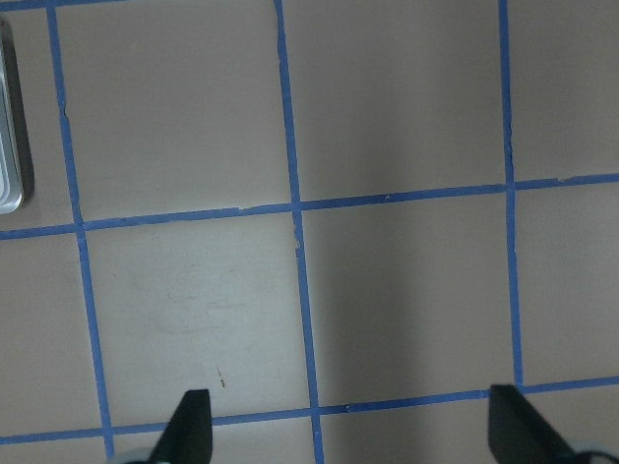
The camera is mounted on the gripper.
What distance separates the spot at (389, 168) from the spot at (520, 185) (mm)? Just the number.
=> 148
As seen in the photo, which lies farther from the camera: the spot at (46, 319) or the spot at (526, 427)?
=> spot at (46, 319)
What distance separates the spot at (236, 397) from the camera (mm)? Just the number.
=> 524
